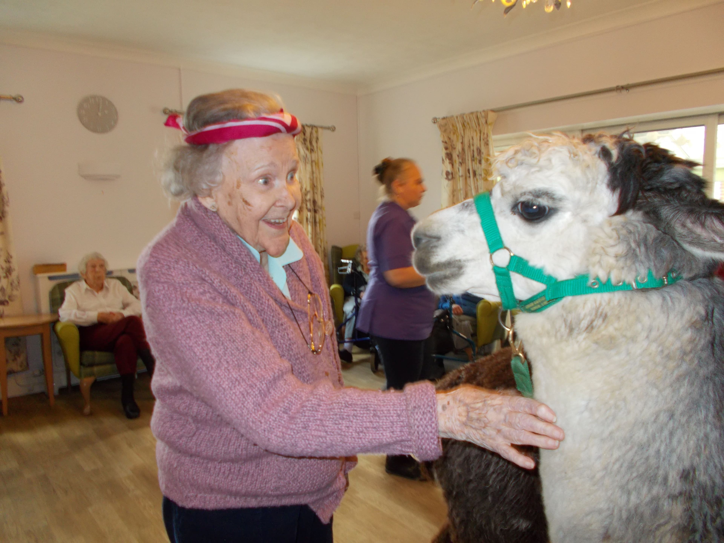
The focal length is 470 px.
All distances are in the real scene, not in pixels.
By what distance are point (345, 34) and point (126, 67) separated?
2424mm

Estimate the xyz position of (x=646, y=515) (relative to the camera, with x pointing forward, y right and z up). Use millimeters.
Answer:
(813, 488, -419)

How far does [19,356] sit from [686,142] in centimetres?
662

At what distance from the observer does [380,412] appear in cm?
78

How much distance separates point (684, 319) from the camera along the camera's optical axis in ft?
2.70

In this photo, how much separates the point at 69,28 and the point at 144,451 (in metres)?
3.86

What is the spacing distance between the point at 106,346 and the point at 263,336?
4061 millimetres

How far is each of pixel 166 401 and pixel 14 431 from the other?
3.81m

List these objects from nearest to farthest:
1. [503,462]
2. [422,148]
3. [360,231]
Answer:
[503,462] < [422,148] < [360,231]

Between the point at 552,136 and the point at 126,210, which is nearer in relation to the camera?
the point at 552,136

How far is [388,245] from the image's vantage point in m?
2.50

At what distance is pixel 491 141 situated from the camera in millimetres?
5379

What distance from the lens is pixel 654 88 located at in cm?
414

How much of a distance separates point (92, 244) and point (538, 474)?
524cm

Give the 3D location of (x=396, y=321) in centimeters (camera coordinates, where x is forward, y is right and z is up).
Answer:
(254, 18, -27)

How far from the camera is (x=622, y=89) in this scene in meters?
4.29

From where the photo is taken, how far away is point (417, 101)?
627 centimetres

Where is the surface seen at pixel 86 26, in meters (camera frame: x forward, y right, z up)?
(4.35, -2.53, 2.25)

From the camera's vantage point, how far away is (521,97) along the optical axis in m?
5.11

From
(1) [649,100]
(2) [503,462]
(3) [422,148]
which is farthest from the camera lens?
(3) [422,148]

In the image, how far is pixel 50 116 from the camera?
15.6ft

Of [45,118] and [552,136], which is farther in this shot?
[45,118]

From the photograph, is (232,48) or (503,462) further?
(232,48)
